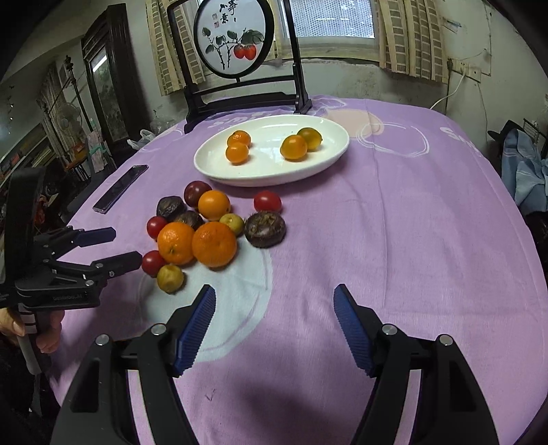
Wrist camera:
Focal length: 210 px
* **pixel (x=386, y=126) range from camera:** 36 centimeters
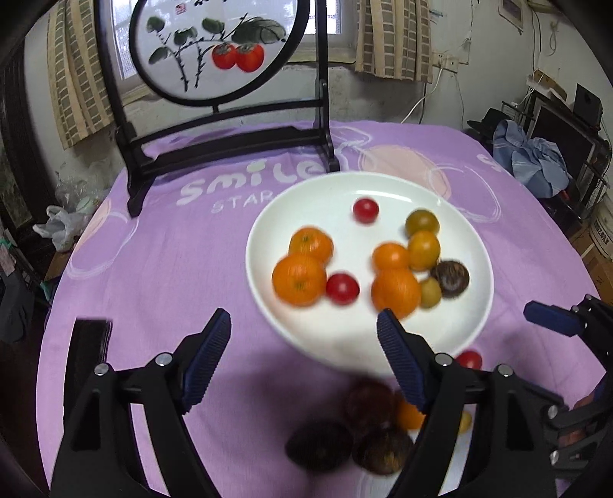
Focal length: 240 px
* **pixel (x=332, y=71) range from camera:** 76 centimeters
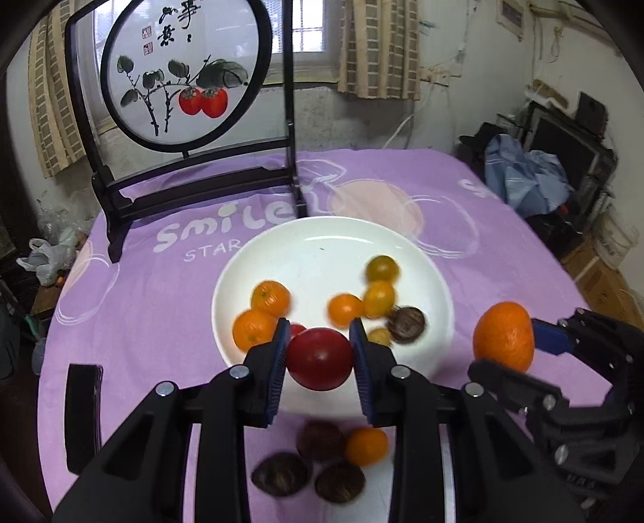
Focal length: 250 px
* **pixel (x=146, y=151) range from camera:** 77 centimeters
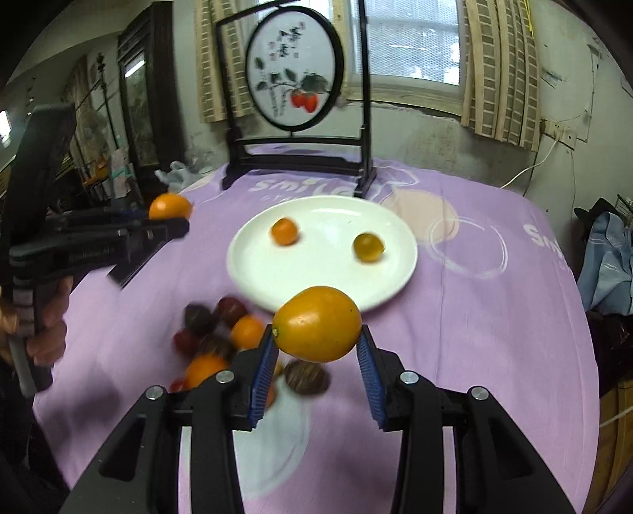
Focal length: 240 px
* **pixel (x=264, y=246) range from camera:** 37 centimeters
